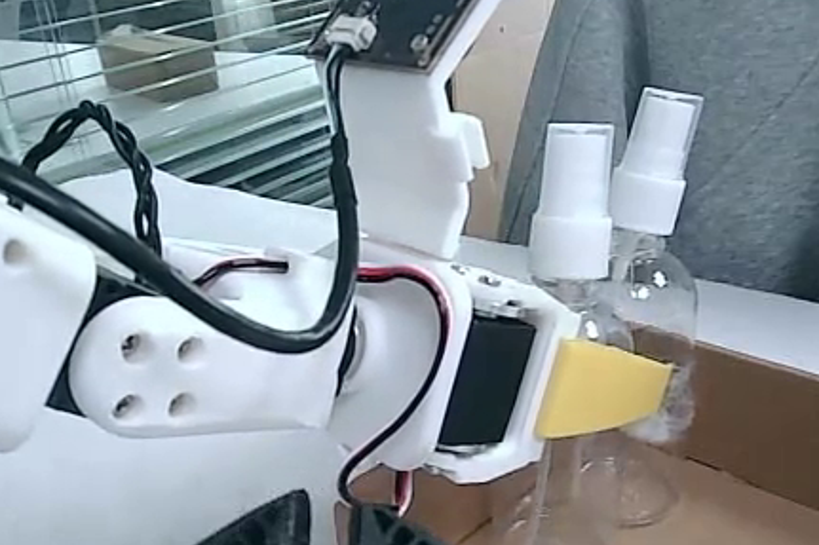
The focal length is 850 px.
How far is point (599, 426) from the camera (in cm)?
22.7
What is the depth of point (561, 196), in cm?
25.0
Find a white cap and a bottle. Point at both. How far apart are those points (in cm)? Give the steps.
White cap: at (647, 187), depth ≈ 27.3 cm
Bottle: at (650, 281), depth ≈ 29.1 cm
Offset in the image plane ≈ 2.9 cm
Depth offset = 29.1 - 27.3 = 1.8 cm
Total distance = sqrt(offset in the image plane^2 + depth offset^2) = sqrt(2.9^2 + 1.8^2) = 3.4 cm
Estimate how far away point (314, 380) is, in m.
0.173
